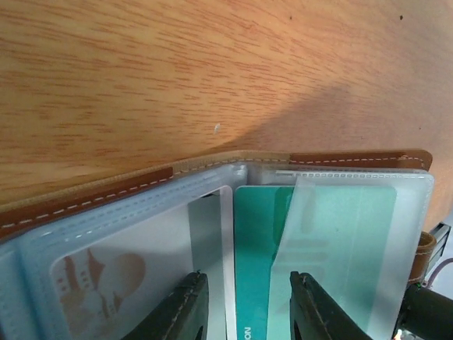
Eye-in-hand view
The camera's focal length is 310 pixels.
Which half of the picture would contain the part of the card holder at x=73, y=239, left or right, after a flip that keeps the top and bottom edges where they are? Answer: Right
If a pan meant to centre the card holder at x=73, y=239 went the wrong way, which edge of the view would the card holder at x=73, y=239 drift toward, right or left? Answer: Left
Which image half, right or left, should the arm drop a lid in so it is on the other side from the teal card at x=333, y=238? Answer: Left
